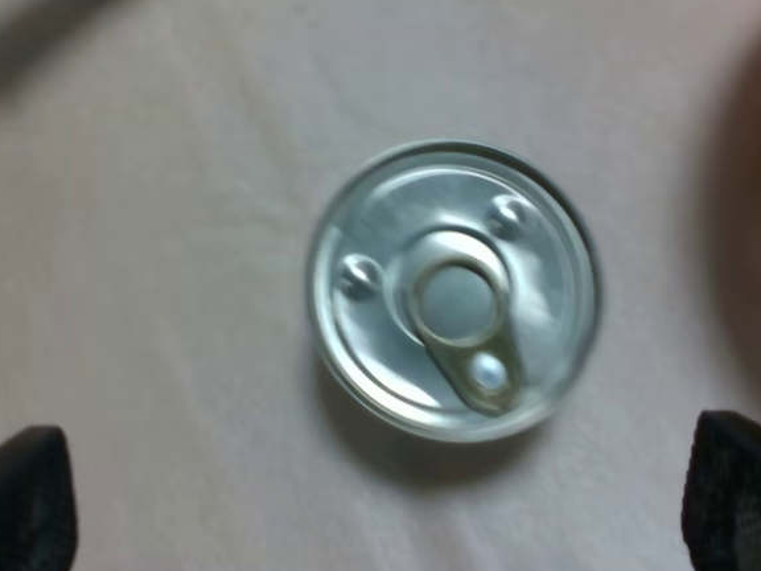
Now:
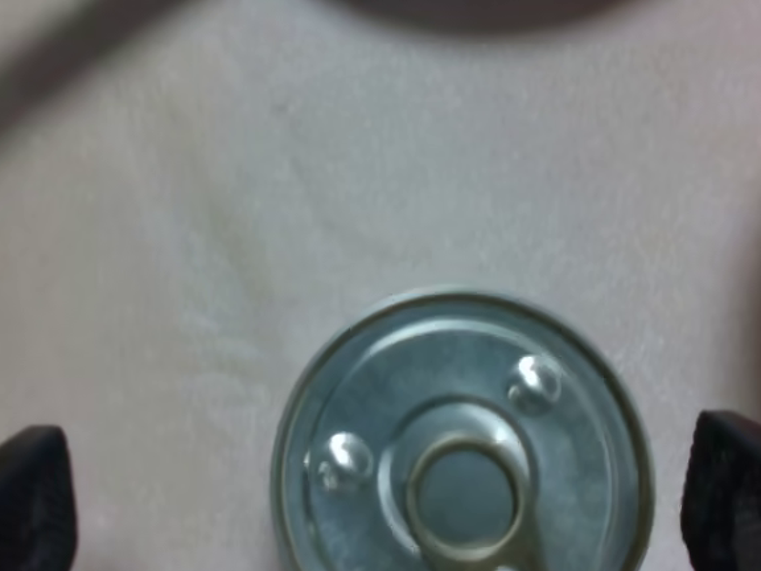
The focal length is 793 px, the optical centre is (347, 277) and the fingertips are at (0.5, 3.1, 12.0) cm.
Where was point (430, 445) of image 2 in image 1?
[426, 262]
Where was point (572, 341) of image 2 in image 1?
[541, 183]
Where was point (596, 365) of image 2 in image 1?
[560, 202]
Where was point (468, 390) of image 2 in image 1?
[456, 221]
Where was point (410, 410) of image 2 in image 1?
[410, 236]
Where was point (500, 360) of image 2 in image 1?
[482, 197]
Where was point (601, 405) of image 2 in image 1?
[564, 232]
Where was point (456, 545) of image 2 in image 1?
[448, 336]
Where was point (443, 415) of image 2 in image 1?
[437, 240]
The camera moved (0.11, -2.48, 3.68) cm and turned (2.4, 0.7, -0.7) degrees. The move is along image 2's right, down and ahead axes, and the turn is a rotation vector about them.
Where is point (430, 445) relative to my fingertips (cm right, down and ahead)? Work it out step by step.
Same point in image 1: (426, 262)
Lens distortion: small
Corrected for the turn = (426, 262) rotated by (-2.4, -0.7, 0.7) degrees = (416, 296)
Parallax in y = 296 - 445 = -149 px
Pixels from centre = 296 - 277 = 19 px
Depth = (focal length * move down - pixels from centre * move ahead) / parallax = (793 * (-2.48) - 19 * 3.68) / (-149) = (-1966.64 - 69.92) / (-149) = -2036.56 / (-149) = 13.7 cm
Right of the camera = (x - centre x) * depth / focal length = (430 - 347) * 13.7 / 793 = 1.4 cm
Down from the camera = (y - centre y) * depth / focal length = (445 - 277) * 13.7 / 793 = 2.9 cm
Offset = (right, down, depth) - fingertips = (1.4, 2.9, 13.7) - (0.5, 3.1, 12.0) = (0.9, -0.2, 1.7) cm
If I closed now, would that point be between the fingertips? no
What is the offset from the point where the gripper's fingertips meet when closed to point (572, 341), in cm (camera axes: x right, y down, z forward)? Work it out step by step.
Same point in image 1: (541, 183)
Lens distortion: small
Corrected for the turn = (541, 183) rotated by (-2.4, -0.7, 0.7) degrees = (531, 219)
Parallax in y = 219 - 341 = -122 px
Pixels from centre = 219 - 277 = -58 px
Depth = (focal length * move down - pixels from centre * move ahead) / parallax = (793 * (-2.48) - (-58) * 3.68) / (-122) = (-1966.64 - (-213.44)) / (-122) = -1753.2 / (-122) = 14.4 cm
Right of the camera = (x - centre x) * depth / focal length = (572 - 347) * 14.4 / 793 = 4.1 cm
Down from the camera = (y - centre y) * depth / focal length = (341 - 277) * 14.4 / 793 = 1.2 cm
Offset = (right, down, depth) - fingertips = (4.1, 1.2, 14.4) - (0.5, 3.1, 12.0) = (3.6, -1.9, 2.4) cm
If I closed now, would that point be between the fingertips? no
